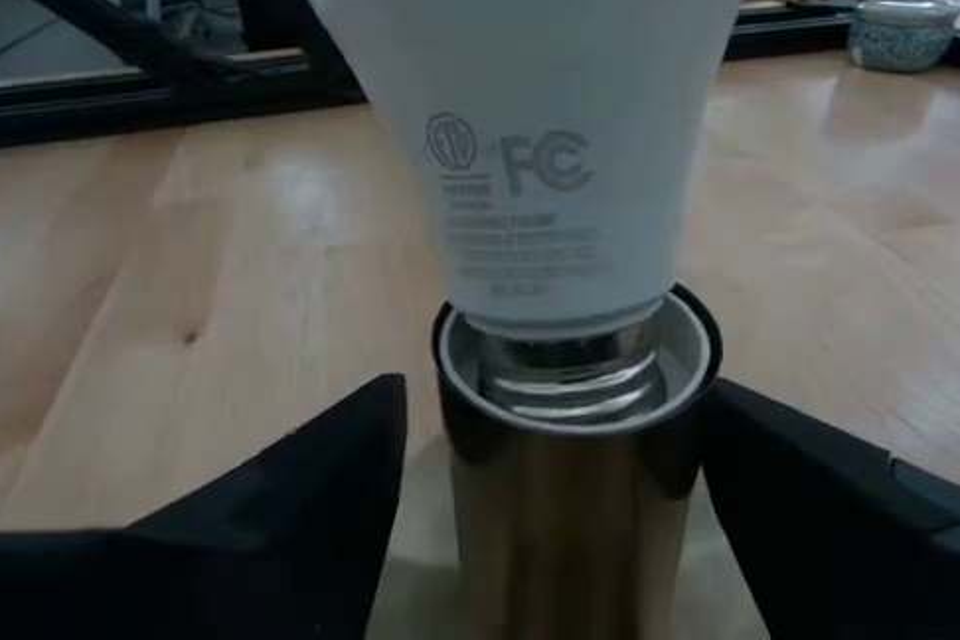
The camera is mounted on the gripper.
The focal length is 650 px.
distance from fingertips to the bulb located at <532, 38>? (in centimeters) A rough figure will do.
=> 6 cm
